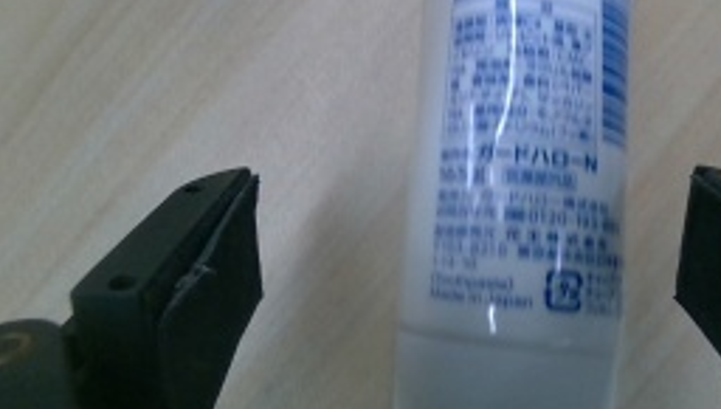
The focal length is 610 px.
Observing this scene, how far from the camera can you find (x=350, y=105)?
137mm

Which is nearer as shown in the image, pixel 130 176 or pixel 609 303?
pixel 609 303

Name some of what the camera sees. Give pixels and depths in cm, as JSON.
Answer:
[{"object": "tube", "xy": [525, 142], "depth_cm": 9.4}]

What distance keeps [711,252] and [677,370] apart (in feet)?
0.185

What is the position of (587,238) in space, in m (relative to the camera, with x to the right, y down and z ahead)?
(0.036, 0.005, 0.094)

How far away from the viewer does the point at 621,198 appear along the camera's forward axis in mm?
100

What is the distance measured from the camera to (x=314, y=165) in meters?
0.137

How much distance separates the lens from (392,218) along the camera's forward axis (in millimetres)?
135

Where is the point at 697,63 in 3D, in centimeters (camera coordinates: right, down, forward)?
(7.7, -3.2, 13.1)

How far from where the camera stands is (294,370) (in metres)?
0.135

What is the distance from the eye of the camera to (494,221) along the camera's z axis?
3.68 inches

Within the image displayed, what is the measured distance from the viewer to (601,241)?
95 millimetres

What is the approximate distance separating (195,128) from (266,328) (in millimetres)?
47

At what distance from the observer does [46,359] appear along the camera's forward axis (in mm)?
65

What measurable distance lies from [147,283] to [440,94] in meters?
0.057

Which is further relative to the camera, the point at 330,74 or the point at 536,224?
the point at 330,74

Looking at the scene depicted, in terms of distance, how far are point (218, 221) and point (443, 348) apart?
4.0 cm

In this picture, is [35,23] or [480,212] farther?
[35,23]
